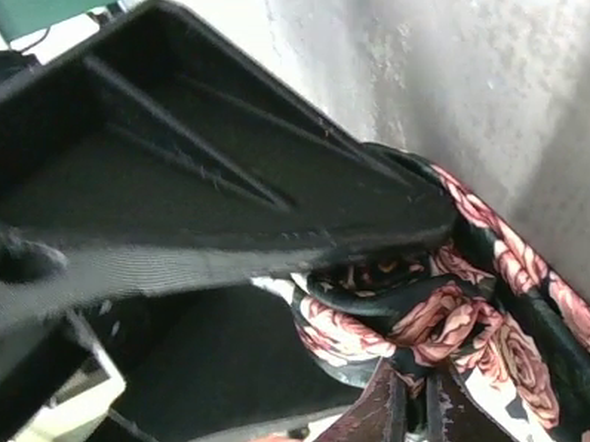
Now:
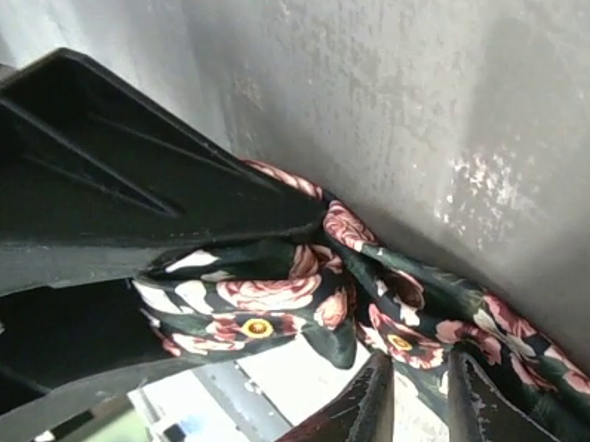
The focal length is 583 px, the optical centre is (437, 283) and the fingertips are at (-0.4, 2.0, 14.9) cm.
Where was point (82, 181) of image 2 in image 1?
[177, 161]
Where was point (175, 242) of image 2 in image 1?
[288, 244]
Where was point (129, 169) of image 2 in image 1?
[231, 148]
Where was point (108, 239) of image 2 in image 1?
[211, 237]
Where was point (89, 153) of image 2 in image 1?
[185, 126]
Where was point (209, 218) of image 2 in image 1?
[326, 215]
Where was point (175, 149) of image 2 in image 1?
[283, 123]
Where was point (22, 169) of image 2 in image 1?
[108, 143]
